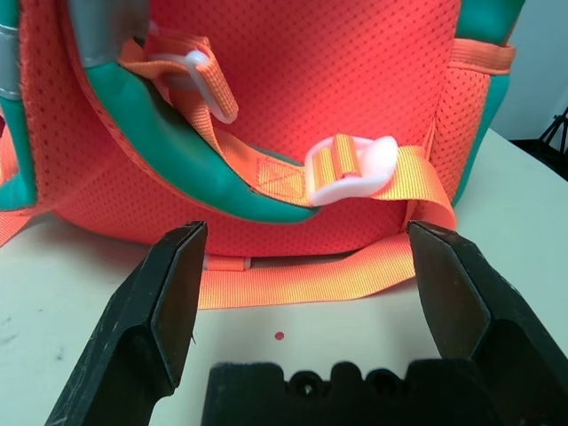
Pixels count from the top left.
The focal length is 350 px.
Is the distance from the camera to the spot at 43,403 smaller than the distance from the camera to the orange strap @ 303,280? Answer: Yes
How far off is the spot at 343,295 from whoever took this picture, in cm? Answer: I'd say 18 cm.
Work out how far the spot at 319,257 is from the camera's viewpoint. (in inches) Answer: Its depth is about 8 in.
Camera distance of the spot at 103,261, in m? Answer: That's 0.19 m.
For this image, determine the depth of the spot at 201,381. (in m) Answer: 0.15 m from the camera.
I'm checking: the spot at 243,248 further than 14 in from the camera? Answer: No
